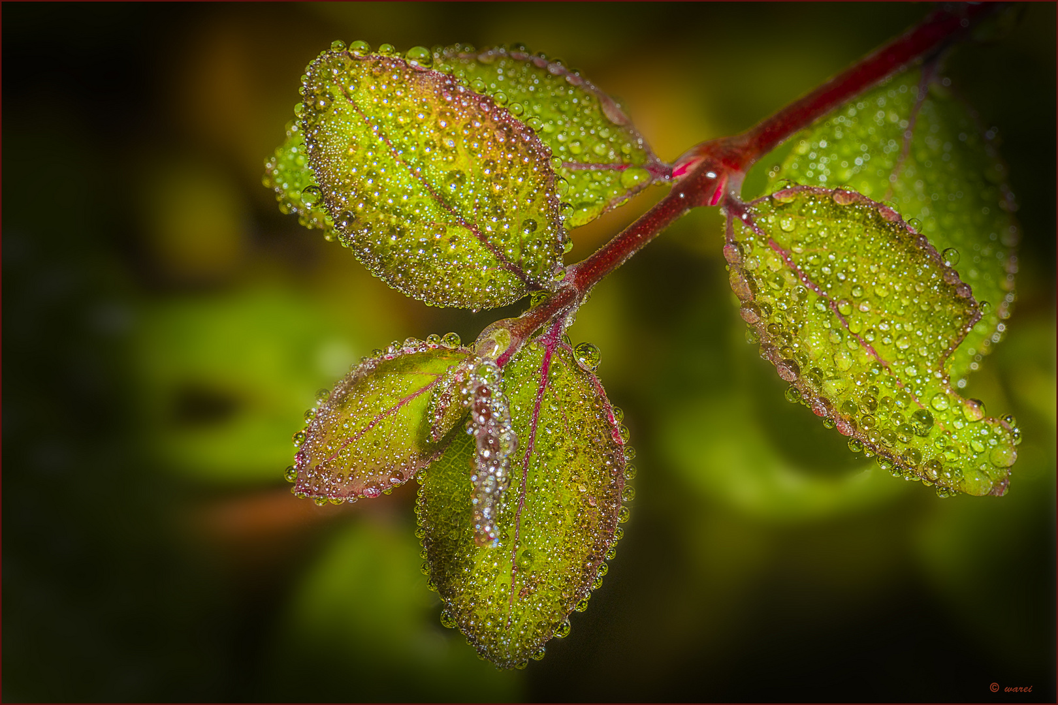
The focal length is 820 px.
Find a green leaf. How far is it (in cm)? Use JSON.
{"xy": [530, 510], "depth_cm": 4.1}
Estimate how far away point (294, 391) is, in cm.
5.5
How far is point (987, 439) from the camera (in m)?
0.042
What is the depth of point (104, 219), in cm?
5.6
